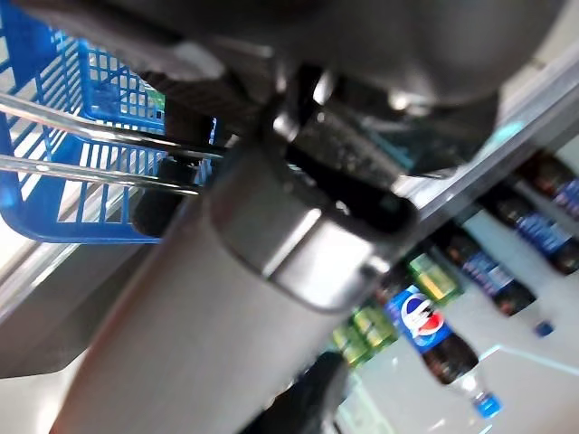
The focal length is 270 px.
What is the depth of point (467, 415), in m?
0.467
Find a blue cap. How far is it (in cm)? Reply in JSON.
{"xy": [489, 406], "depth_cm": 30.6}
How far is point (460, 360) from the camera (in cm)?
32.1
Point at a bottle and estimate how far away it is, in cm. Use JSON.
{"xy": [449, 357], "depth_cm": 32.5}
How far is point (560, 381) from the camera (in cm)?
42.7
